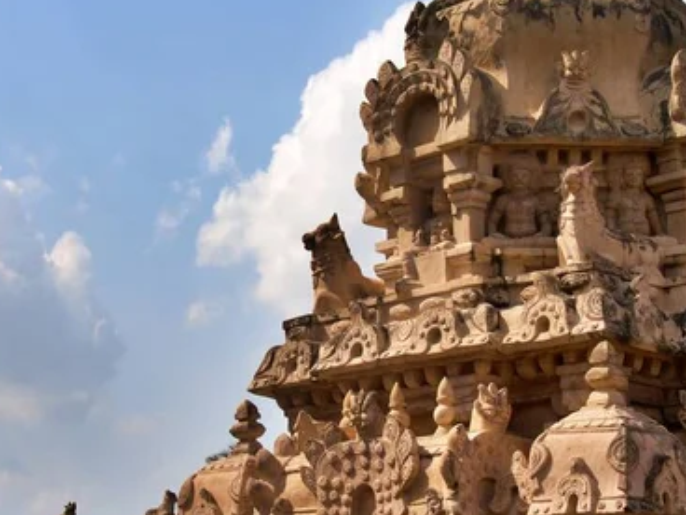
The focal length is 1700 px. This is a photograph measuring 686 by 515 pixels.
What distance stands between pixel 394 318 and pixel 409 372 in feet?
2.94

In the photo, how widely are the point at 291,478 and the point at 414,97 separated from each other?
4.31 m

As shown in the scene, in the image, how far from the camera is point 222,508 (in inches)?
691

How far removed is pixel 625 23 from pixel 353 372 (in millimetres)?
4772

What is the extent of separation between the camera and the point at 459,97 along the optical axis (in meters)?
17.8

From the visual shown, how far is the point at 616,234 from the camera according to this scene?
55.8ft

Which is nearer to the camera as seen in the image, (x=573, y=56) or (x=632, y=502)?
(x=632, y=502)

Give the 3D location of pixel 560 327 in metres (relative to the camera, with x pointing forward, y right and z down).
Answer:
(15.65, 1.99, 0.64)

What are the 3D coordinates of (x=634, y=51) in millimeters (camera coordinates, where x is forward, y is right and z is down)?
(18305, 3132, -2212)

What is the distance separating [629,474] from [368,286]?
16.6 ft

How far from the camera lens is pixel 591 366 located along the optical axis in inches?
609

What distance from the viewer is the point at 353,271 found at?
742 inches

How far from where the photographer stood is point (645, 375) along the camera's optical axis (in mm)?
16269

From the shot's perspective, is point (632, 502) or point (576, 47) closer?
point (632, 502)

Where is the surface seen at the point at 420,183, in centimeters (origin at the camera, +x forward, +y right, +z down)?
(1845, 84, -80)

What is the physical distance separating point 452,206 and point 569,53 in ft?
6.62

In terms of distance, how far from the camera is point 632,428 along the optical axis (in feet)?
48.5

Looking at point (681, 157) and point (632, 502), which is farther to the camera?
point (681, 157)

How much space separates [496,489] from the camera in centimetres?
1561

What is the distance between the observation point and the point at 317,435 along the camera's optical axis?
17.6m

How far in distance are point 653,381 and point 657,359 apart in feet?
1.08
